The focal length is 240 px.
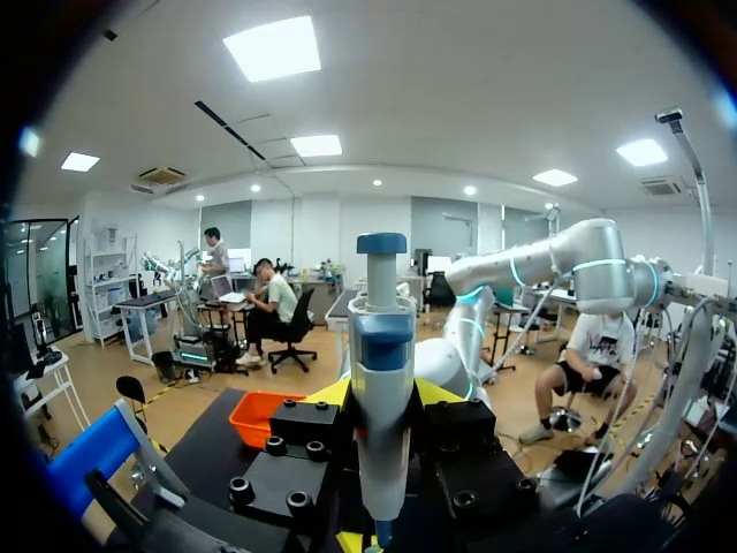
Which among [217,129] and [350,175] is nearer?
[217,129]

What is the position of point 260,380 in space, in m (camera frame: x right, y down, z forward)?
(-1.186, 0.912, 2.091)

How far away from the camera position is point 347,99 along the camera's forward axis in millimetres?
1721

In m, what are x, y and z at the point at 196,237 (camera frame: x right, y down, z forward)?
(-4.793, -1.317, 4.935)

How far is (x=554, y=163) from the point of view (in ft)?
8.190

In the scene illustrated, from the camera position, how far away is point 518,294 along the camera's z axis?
12.191 feet

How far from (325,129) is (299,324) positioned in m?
2.181

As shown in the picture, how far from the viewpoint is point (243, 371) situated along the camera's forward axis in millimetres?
2181

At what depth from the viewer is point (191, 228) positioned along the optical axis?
472.8 centimetres

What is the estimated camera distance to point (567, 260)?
376mm

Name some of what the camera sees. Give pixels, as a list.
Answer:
- pipette [380,380]

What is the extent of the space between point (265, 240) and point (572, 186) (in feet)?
21.344

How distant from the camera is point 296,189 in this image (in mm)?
4478

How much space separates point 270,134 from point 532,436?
12.404 ft

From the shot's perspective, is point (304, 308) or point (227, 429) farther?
point (304, 308)

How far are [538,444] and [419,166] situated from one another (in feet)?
12.823

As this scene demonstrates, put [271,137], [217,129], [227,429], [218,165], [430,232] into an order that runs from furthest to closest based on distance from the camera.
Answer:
1. [430,232]
2. [218,165]
3. [271,137]
4. [217,129]
5. [227,429]

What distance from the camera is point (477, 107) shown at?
170.8 centimetres
